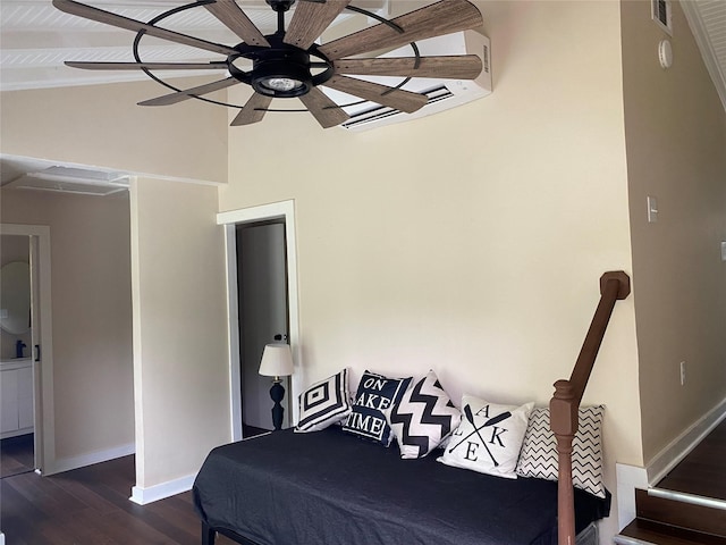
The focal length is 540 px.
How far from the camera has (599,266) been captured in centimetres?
253

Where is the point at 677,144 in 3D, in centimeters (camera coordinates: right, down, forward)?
(178, -72, 306)

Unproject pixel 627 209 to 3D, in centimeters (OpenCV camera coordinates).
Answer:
(119, -28, 243)

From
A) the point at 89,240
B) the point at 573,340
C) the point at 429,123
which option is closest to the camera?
the point at 573,340

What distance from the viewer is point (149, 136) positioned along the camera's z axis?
13.2 ft

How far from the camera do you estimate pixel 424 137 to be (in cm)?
320

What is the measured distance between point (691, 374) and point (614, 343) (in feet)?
3.11

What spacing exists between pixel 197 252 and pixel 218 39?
79.2 inches

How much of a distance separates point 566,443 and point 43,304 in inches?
178

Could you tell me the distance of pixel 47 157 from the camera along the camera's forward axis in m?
3.47

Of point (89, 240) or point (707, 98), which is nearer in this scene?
point (707, 98)

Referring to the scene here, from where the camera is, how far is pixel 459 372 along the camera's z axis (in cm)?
306

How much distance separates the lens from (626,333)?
8.04ft

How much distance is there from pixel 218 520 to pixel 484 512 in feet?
5.27

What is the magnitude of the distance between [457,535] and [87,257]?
14.3ft

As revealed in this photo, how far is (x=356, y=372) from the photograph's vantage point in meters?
3.60

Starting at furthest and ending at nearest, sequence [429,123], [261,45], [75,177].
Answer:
[75,177] → [429,123] → [261,45]

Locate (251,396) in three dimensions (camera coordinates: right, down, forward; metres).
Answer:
(-1.05, 1.17, 5.10)

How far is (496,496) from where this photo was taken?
227cm

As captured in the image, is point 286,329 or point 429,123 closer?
point 429,123

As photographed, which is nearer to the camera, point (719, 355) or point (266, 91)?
point (266, 91)

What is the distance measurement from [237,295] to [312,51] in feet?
10.6

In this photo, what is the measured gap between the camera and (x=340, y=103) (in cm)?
306
